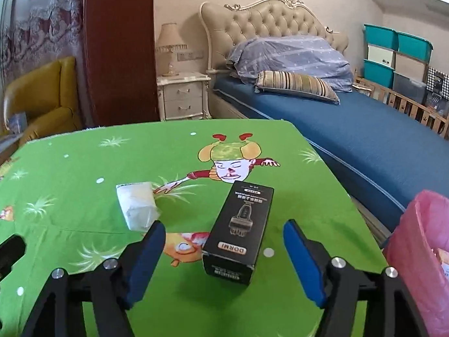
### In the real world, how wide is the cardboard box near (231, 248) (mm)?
roughly 37 millimetres

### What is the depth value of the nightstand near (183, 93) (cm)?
roughly 152.2 centimetres

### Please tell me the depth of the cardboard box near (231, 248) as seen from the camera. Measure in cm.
roughly 13.1 centimetres

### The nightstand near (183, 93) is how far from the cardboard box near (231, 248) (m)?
roughly 1.596 metres

